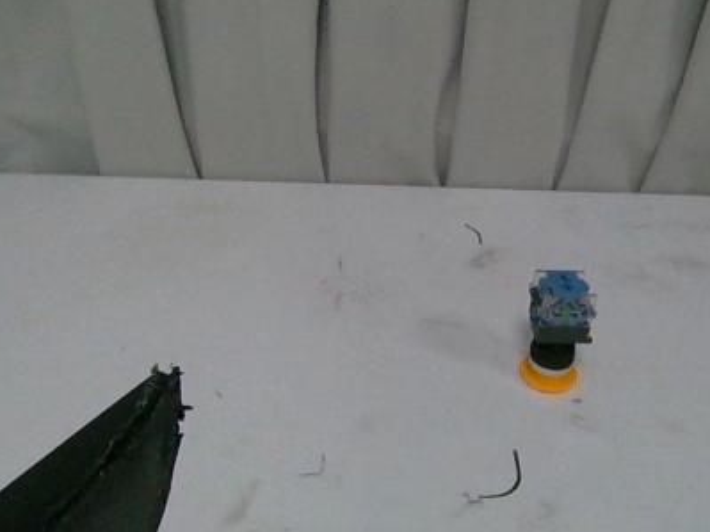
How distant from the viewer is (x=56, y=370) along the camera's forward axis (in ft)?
1.581

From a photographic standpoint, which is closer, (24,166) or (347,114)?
(347,114)

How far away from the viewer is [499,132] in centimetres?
64.5

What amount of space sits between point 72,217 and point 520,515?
46.4cm

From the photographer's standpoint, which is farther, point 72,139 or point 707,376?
point 72,139

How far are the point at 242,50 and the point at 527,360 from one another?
0.352 metres

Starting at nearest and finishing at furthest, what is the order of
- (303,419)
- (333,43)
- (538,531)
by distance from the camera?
(538,531) < (303,419) < (333,43)

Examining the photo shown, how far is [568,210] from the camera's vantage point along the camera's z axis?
662mm

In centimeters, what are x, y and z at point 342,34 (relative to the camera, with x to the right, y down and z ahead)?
(-1.0, -19.6, 59.3)

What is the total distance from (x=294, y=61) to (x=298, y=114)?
0.053 metres

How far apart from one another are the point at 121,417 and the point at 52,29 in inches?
24.17

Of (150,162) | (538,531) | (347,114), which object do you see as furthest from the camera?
(150,162)

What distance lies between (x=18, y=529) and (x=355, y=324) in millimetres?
454

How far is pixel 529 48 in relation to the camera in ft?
1.918

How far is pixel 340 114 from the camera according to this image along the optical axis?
0.646 metres

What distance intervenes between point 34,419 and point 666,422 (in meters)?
0.391

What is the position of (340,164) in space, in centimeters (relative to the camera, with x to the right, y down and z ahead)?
(-1.3, -9.9, 68.6)

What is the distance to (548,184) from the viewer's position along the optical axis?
68.6cm

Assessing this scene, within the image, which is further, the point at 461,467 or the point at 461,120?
the point at 461,120

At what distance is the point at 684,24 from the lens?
575 millimetres

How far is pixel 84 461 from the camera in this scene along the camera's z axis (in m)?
0.081

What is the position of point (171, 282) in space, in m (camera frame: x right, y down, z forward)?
(-0.142, 0.012, 0.565)

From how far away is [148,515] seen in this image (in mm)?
93
